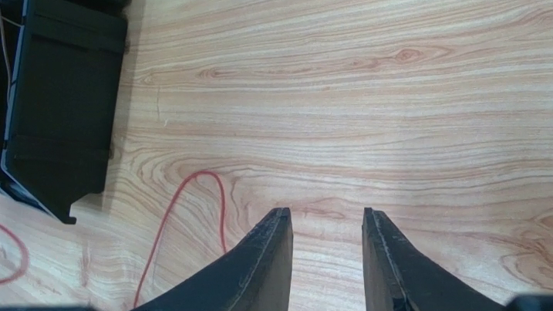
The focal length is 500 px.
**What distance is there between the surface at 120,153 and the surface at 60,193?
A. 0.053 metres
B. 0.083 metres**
A

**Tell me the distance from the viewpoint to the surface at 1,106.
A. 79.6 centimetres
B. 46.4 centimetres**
B

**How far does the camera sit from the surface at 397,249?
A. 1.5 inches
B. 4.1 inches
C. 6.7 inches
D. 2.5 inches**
B

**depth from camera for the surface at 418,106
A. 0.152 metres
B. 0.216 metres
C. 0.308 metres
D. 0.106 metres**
B

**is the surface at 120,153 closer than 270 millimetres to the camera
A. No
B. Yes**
A

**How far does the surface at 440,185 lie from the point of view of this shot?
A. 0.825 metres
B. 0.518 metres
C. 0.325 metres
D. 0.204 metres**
D

